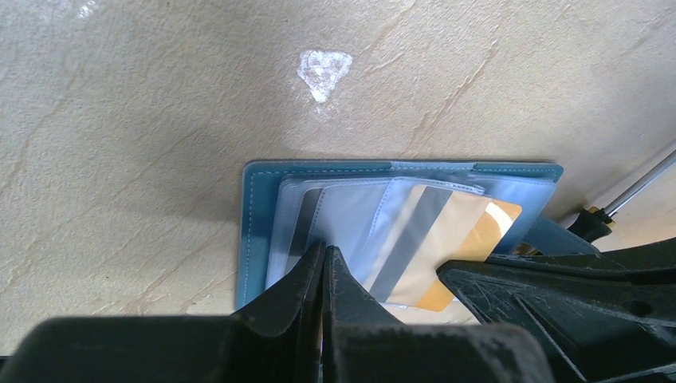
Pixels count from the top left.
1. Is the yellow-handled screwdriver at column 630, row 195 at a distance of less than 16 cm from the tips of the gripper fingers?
No
